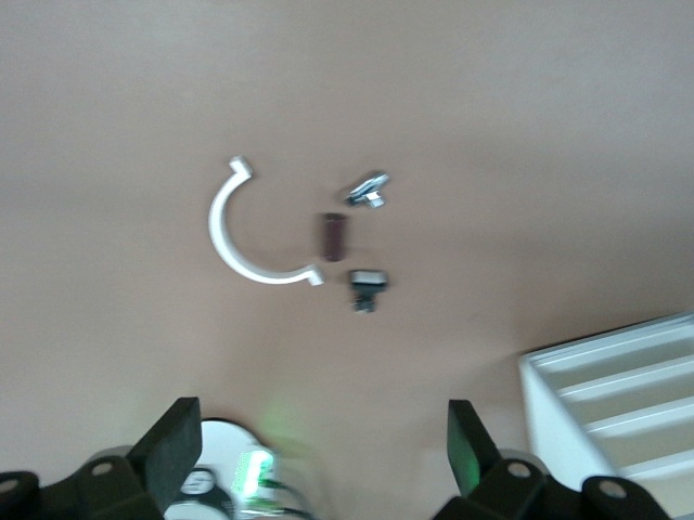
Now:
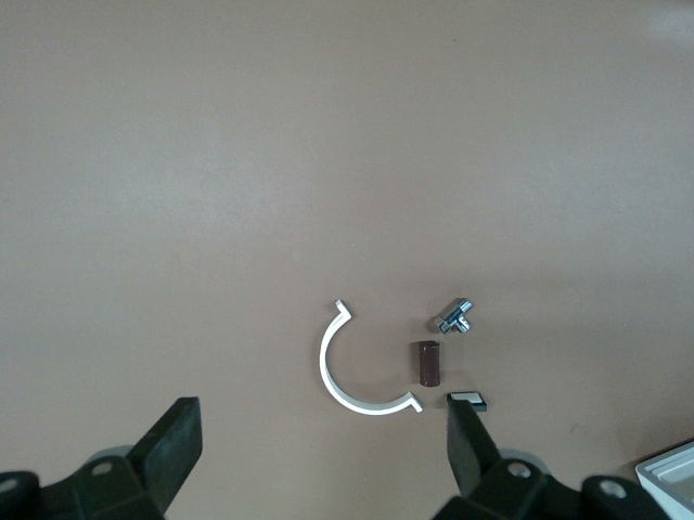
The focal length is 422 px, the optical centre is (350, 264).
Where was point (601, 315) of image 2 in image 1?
[527, 209]
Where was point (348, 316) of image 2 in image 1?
[247, 176]
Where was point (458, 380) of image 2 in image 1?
[363, 258]
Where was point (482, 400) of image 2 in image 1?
[385, 280]
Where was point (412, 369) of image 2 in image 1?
[315, 241]
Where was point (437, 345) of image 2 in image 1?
[345, 218]
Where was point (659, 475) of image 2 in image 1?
[540, 365]
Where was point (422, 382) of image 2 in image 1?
[325, 256]
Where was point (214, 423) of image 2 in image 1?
[101, 272]
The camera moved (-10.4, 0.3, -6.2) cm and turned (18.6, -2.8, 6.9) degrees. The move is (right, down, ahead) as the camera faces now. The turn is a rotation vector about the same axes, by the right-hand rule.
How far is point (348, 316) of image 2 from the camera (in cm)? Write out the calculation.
In image 1: (247, 176)
Lens distortion: small
Corrected for the turn = (247, 176) rotated by (-18.6, 2.8, -6.9) degrees = (268, 326)
Shift in x = 268 - 348 = -80 px
Pixels from centre = 268 - 350 = -82 px
Depth = (focal length * move right - pixels from centre * move ahead) / shift = (422 * (-10.4) - (-82) * (-6.2)) / (-80) = (-4388.8 - 508.4) / (-80) = -4897.2 / (-80) = 61.2 cm
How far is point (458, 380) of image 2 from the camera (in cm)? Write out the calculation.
In image 1: (363, 258)
Lens distortion: small
Corrected for the turn = (363, 258) rotated by (-18.6, 2.8, -6.9) degrees = (393, 396)
Shift in x = 393 - 458 = -65 px
Pixels from centre = 393 - 350 = 43 px
Depth = (focal length * move right - pixels from centre * move ahead) / shift = (422 * (-10.4) - 43 * (-6.2)) / (-65) = (-4388.8 - (-266.6)) / (-65) = -4122.2 / (-65) = 63.4 cm
